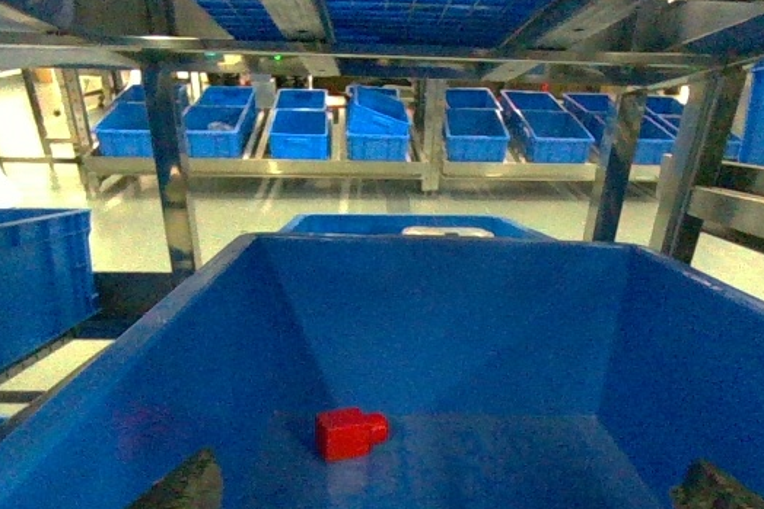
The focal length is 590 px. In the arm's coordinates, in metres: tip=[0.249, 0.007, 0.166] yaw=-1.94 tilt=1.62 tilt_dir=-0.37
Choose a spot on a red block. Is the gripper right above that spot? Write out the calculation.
Red block: at (352, 432)
Spot straight below the gripper: below the picture
Gap right in the picture ≈ -0.045 m
Gap up in the picture ≈ 0.308 m
Picture right, in the arm's axes = (cos(yaw), sin(yaw)) = (cos(-1.94), sin(-1.94)) = (-0.361, -0.933)
Picture up, in the arm's axes = (-sin(yaw), cos(yaw)) = (0.933, -0.361)
Move = gap right × picture right + gap up × picture up = -0.045 × (-0.361, -0.933) + 0.308 × (0.933, -0.361) = (0.304, -0.069) m
New position = tip + move = (0.249, 0.007) + (0.304, -0.069) = (0.553, -0.062) m
Distance to move = √(0.304² + (-0.069)²) = 0.312 m
Lined up (within 0.02 m)? 0.312 ≥ 0.02, so no
